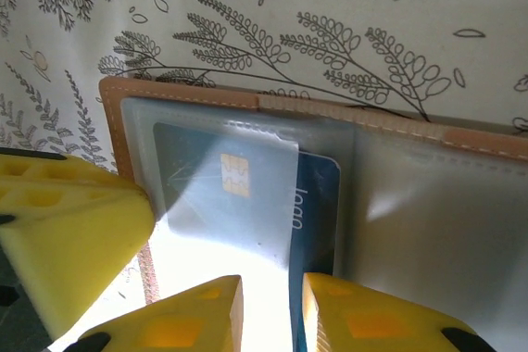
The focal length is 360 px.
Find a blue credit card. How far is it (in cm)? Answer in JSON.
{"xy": [319, 172], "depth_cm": 8.6}
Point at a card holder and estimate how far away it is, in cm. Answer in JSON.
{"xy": [450, 214], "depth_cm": 7.8}
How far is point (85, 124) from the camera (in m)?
0.140
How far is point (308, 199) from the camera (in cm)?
9.0
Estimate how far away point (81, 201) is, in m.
0.099
